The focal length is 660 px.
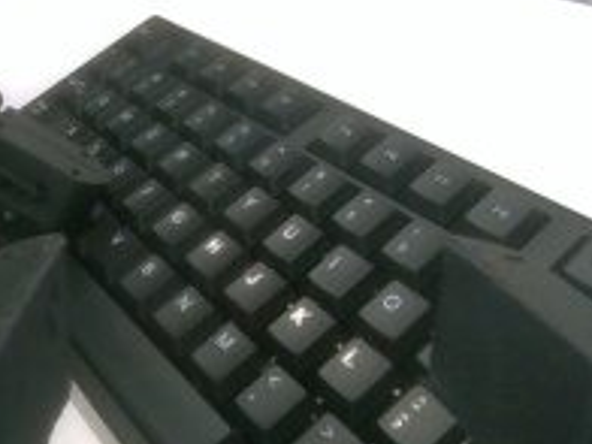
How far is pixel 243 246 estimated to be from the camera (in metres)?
0.200

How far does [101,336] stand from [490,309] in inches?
5.01

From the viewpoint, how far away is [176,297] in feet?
0.611

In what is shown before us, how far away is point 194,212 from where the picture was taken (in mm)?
207

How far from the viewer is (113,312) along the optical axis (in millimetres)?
189

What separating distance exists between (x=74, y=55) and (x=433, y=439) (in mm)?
271

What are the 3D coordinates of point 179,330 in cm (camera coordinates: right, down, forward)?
(-3.2, 3.0, 17.8)

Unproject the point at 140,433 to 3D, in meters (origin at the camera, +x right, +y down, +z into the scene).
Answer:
(-0.040, 0.055, 0.165)

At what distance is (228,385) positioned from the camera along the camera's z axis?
0.167 m

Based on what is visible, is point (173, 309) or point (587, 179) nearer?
point (173, 309)

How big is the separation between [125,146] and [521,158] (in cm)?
13.7

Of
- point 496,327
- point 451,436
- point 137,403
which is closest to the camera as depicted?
point 496,327

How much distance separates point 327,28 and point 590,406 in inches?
10.04

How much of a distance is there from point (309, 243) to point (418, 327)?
40 millimetres

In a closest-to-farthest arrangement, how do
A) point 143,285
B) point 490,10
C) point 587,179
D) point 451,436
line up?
point 451,436, point 143,285, point 587,179, point 490,10

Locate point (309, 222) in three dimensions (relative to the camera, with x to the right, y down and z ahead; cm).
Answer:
(0.3, 0.0, 19.5)

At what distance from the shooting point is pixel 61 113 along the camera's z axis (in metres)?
0.263

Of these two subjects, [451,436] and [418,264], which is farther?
[418,264]

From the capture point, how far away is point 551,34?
27.0 centimetres

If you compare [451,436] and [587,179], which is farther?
[587,179]

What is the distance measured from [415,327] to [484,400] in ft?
0.252

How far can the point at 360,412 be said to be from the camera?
0.156m

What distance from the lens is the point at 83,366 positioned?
183 millimetres
